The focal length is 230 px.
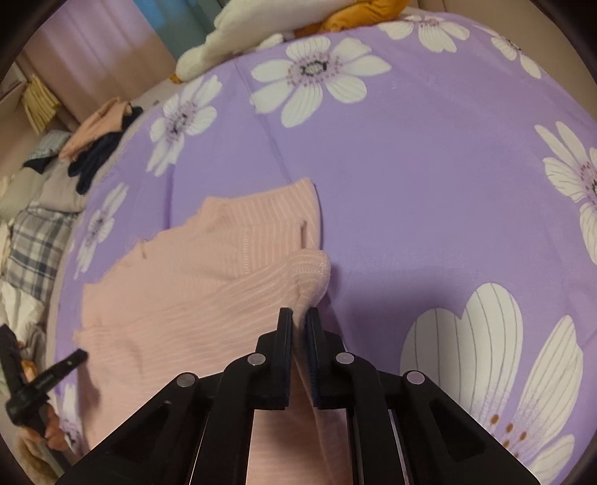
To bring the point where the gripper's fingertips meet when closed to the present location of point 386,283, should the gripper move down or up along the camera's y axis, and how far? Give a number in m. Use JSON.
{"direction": "up", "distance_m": 0.019}

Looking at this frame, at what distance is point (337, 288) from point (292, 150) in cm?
16.0

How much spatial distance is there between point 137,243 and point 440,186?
34.6 cm

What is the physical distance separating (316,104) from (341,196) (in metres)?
0.16

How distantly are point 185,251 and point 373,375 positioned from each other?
19.1 cm

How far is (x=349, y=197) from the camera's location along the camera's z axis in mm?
176

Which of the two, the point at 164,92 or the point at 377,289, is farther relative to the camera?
the point at 164,92

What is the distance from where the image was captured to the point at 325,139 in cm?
21.8

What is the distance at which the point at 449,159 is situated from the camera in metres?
0.16

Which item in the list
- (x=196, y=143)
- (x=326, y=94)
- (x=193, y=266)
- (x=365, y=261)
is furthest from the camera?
(x=196, y=143)

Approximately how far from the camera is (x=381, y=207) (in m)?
0.16

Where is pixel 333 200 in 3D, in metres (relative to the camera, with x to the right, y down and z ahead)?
(0.028, -0.045, 0.181)

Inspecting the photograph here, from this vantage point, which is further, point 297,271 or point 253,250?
point 253,250

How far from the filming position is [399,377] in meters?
0.07

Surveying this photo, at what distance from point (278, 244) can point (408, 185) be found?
0.367 feet

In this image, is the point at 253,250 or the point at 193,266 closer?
the point at 253,250

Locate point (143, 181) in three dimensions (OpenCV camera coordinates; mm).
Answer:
(-314, -153, 375)

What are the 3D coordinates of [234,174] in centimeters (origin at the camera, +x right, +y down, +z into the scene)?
(-7.3, -9.5, 24.7)

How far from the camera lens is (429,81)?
0.671 ft

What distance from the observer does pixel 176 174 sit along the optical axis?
30.8 centimetres

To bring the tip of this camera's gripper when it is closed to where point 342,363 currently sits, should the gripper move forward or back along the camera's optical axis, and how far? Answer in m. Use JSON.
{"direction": "back", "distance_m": 0.055}

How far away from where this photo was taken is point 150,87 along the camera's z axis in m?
0.82

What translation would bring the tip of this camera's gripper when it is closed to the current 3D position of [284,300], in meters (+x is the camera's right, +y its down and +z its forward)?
(-0.009, -0.010, 0.006)

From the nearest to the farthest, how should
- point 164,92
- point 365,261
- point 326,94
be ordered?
point 365,261
point 326,94
point 164,92

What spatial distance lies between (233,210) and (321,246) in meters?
0.09

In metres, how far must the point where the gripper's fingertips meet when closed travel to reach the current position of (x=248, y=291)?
0.04

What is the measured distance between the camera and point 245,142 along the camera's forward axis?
0.27 m
